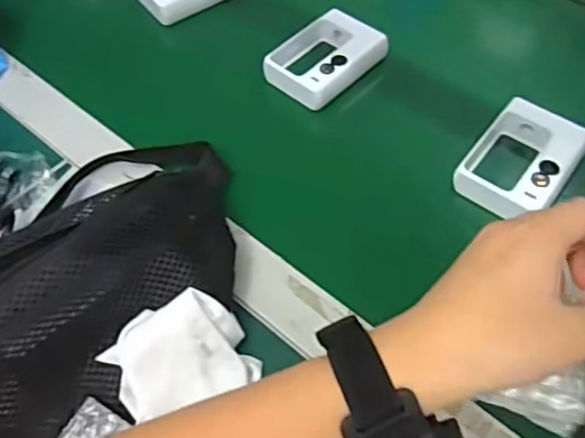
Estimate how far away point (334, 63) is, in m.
0.542
